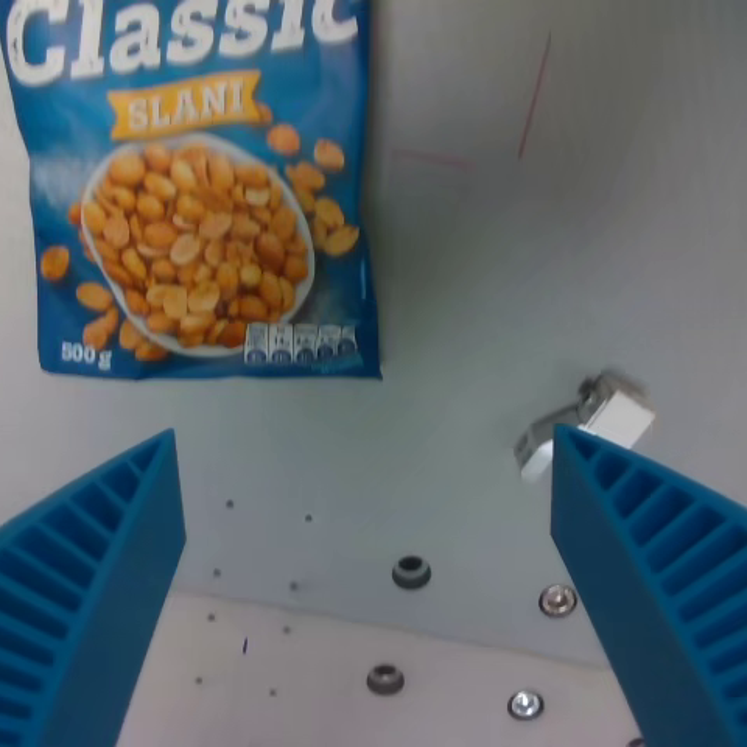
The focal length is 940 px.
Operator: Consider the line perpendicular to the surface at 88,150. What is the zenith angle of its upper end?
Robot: 15 deg
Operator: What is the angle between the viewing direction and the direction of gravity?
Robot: 21 deg
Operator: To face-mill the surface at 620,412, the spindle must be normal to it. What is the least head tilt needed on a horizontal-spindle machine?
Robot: 84 deg
